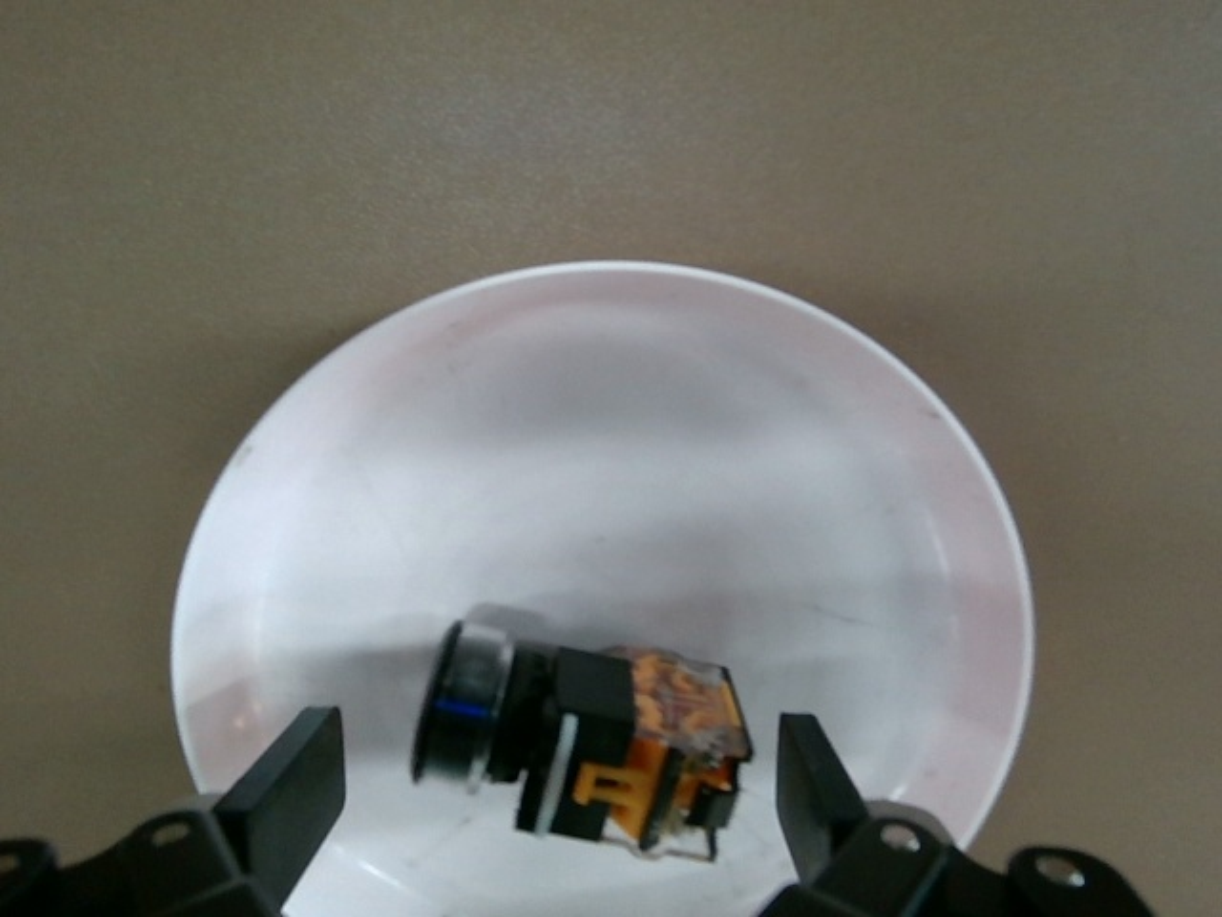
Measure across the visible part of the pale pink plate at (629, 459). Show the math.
True size ≈ 17.7 cm
Opposite edges: (178, 589), (1030, 589)
Size in the image = 1030 - 178 = 852 px
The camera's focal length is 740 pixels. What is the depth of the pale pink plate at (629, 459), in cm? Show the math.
Depth = focal length × true size / size in the image = 740 × 17.7 / 852 = 15.4 cm
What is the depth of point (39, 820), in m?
0.182
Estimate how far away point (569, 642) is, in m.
0.176
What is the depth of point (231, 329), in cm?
15.6
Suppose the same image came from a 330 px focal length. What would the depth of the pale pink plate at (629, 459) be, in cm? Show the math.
Depth = focal length × true size / size in the image = 330 × 17.7 / 852 = 6.9 cm
